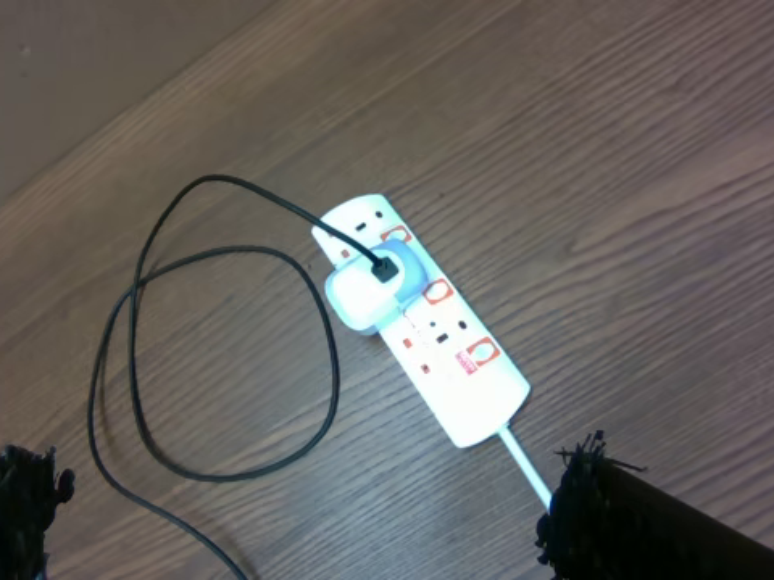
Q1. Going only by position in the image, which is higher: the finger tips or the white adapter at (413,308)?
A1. The white adapter at (413,308).

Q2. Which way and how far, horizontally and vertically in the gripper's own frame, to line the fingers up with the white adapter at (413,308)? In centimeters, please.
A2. Right 7.4 centimeters / down 10.1 centimeters.

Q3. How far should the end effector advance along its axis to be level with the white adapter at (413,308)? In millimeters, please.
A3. 271 millimeters.

